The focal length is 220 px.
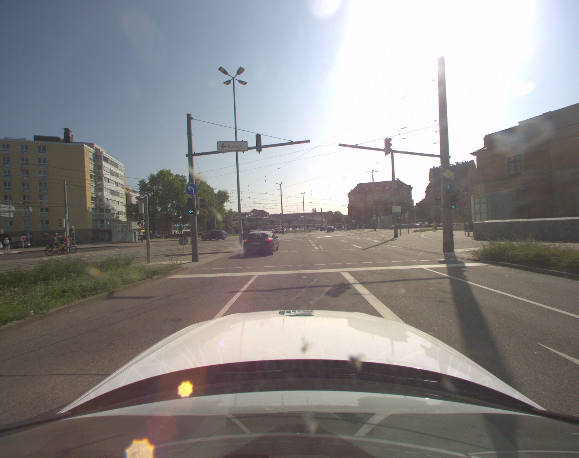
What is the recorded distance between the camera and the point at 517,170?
31025mm

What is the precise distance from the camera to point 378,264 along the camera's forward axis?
881 cm

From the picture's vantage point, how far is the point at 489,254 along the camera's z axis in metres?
8.97

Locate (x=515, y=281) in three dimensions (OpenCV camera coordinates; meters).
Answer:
(5.91, 1.42, 5.76)

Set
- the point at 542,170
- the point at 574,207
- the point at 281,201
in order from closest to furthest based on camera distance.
1. the point at 574,207
2. the point at 542,170
3. the point at 281,201

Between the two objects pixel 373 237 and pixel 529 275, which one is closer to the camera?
pixel 529 275

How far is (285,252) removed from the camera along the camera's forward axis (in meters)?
14.4

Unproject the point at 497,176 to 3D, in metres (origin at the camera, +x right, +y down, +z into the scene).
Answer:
(27.19, -6.71, 28.89)

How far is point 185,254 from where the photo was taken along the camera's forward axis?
47.2ft

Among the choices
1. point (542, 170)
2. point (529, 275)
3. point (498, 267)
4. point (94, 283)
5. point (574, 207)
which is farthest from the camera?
point (542, 170)

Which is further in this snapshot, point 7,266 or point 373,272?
point 7,266

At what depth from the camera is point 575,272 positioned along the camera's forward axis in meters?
6.19

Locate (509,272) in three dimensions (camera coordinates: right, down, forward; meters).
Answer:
(6.96, 1.41, 6.97)

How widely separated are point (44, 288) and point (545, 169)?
41206mm

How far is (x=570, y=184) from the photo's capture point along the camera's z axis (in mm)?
23156

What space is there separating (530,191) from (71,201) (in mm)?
82729

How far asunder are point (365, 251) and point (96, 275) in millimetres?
12560

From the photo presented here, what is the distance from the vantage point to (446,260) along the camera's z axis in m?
9.57

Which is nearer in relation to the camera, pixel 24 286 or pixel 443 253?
pixel 24 286

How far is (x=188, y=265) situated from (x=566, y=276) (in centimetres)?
1278

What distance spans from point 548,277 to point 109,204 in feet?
252

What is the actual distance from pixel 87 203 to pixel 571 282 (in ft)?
236

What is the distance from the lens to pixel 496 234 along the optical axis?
16.1 m
